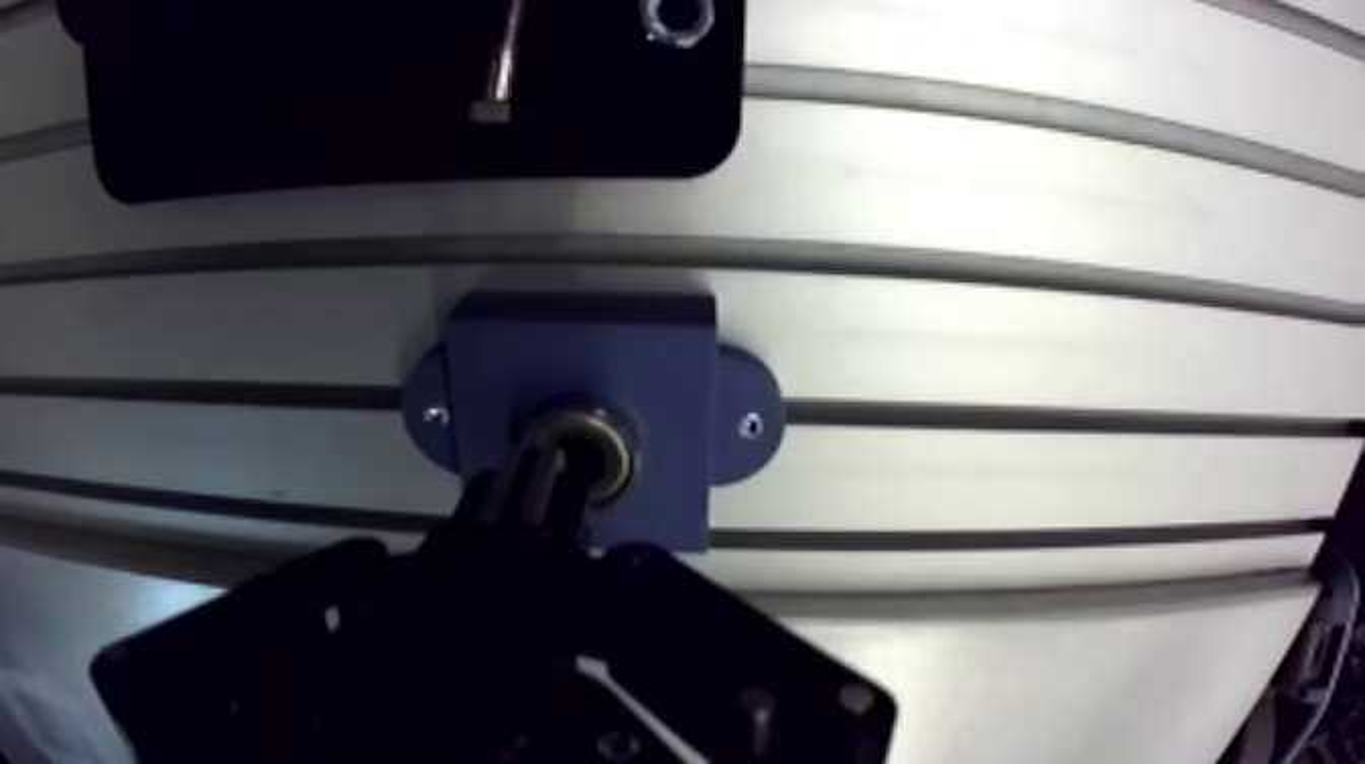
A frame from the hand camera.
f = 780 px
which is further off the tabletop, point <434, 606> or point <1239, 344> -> point <434, 606>
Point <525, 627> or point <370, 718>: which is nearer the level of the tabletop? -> point <525, 627>
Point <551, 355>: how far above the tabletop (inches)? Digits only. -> 0.9
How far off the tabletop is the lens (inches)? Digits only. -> 8.4
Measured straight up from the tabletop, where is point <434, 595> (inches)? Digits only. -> 5.1
